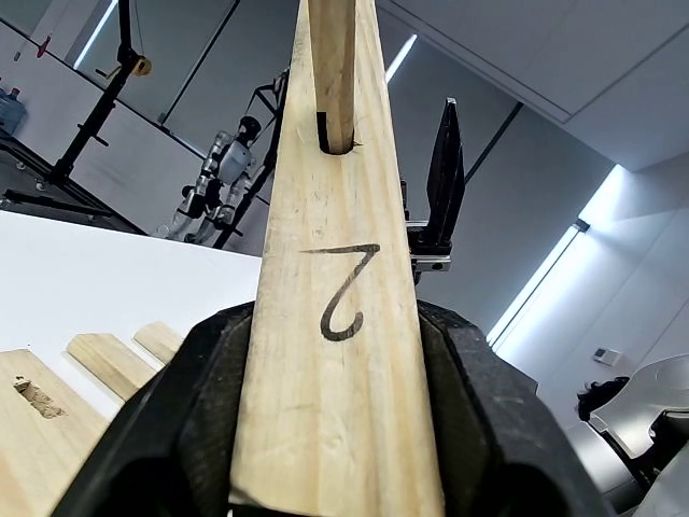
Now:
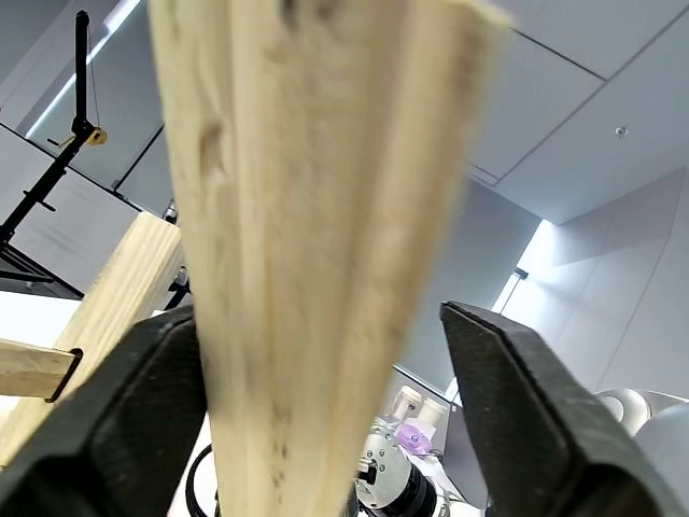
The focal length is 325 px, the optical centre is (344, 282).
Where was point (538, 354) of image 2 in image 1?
on the gripper
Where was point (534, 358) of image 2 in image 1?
on the gripper
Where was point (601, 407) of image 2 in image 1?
on the gripper
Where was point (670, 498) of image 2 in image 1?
on the gripper
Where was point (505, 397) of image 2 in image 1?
on the gripper
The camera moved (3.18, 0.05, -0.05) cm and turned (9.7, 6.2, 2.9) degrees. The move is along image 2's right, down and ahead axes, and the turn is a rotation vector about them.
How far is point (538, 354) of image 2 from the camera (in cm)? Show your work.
Match in image 1: it moves with the camera, so can't triangulate
Depth ≈ 6.5 cm
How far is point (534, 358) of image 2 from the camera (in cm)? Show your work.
Match in image 1: it moves with the camera, so can't triangulate
Depth ≈ 6.4 cm
